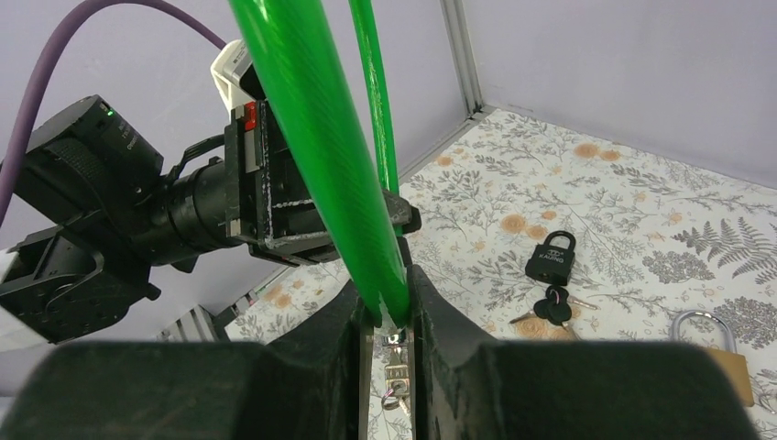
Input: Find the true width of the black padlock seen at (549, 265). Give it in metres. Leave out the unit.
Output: 0.052
